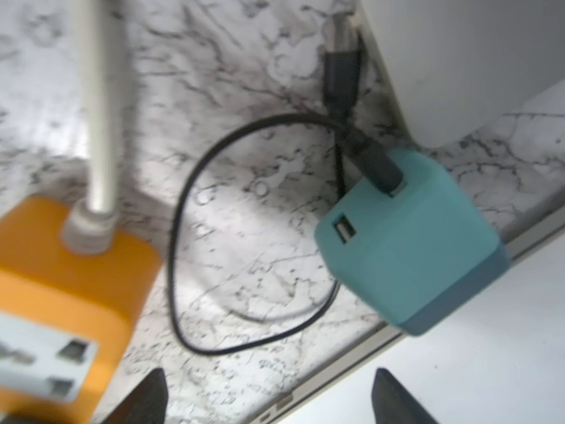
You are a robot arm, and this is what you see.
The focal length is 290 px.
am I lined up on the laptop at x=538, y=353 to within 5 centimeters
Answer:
no
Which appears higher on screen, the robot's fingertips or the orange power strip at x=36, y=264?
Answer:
In the picture, the orange power strip at x=36, y=264 appears higher than the robot's fingertips.
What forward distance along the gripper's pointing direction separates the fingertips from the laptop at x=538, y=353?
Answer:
About 1.3 inches, forward only.
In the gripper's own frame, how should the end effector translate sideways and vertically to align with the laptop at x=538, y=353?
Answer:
It's 4.9 inches right and 0.9 inches down in the gripper's frame.
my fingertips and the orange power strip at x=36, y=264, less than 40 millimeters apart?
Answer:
no
